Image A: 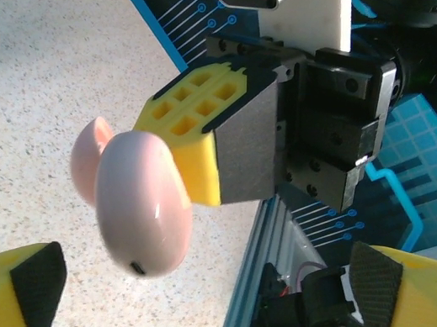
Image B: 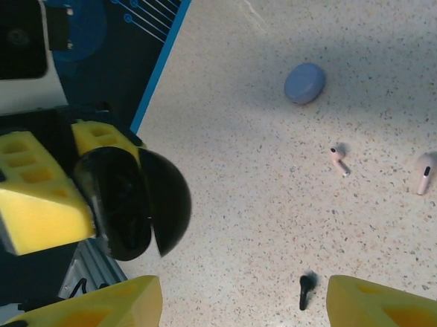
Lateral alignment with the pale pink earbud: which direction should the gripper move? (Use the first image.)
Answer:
left
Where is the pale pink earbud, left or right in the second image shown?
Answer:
right
